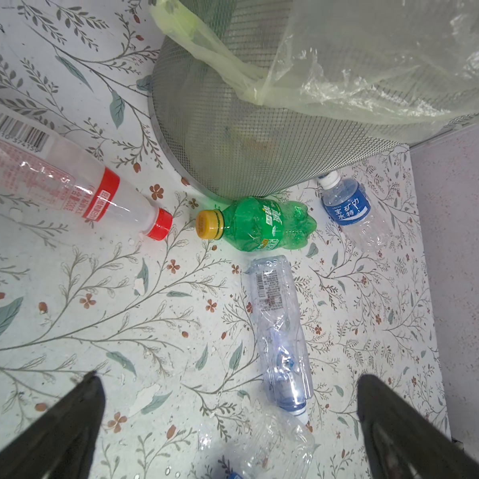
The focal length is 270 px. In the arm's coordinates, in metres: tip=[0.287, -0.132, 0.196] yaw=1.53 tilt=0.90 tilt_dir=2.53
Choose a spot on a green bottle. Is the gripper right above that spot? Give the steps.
Green bottle: at (264, 225)
Spot straight below the gripper: (120, 341)
Error right in the picture ≈ 0.129 m
Error up in the picture ≈ 0.111 m
Picture right, in the arm's axes = (cos(yaw), sin(yaw)) = (cos(1.53), sin(1.53)) = (0.041, 0.999)
Picture up, in the arm's axes = (-sin(yaw), cos(yaw)) = (-0.999, 0.041)
Move = error right * picture right + error up * picture up = 0.129 * (0.041, 0.999) + 0.111 * (-0.999, 0.041) = (-0.106, 0.133) m
Target = tip + move = (0.287, -0.132) + (-0.106, 0.133) = (0.181, 0.001) m
Length of the move = sqrt((-0.106)^2 + 0.133^2) = 0.170 m
Lined up (within 0.02 m)? 0.170 >= 0.02, so no
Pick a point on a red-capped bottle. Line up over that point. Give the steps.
Red-capped bottle: at (10, 161)
Spot straight below the gripper: (120, 341)
Error right in the picture ≈ -0.092 m
Error up in the picture ≈ 0.115 m
Picture right, in the arm's axes = (cos(yaw), sin(yaw)) = (cos(1.53), sin(1.53)) = (0.041, 0.999)
Picture up, in the arm's axes = (-sin(yaw), cos(yaw)) = (-0.999, 0.041)
Move = error right * picture right + error up * picture up = -0.092 * (0.041, 0.999) + 0.115 * (-0.999, 0.041) = (-0.119, -0.087) m
Target = tip + move = (0.287, -0.132) + (-0.119, -0.087) = (0.168, -0.219) m
Length of the move = sqrt((-0.119)^2 + (-0.087)^2) = 0.147 m
Lined up to begin with (within 0.02 m)? 0.147 >= 0.02, so no
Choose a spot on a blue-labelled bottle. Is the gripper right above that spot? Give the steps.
Blue-labelled bottle: at (349, 208)
Spot straight below the gripper: (120, 341)
Error right in the picture ≈ 0.322 m
Error up in the picture ≈ 0.174 m
Picture right, in the arm's axes = (cos(yaw), sin(yaw)) = (cos(1.53), sin(1.53)) = (0.041, 0.999)
Picture up, in the arm's axes = (-sin(yaw), cos(yaw)) = (-0.999, 0.041)
Move = error right * picture right + error up * picture up = 0.322 * (0.041, 0.999) + 0.174 * (-0.999, 0.041) = (-0.161, 0.329) m
Target = tip + move = (0.287, -0.132) + (-0.161, 0.329) = (0.126, 0.197) m
Length of the move = sqrt((-0.161)^2 + 0.329^2) = 0.366 m
Lined up (within 0.02 m)? 0.366 >= 0.02, so no
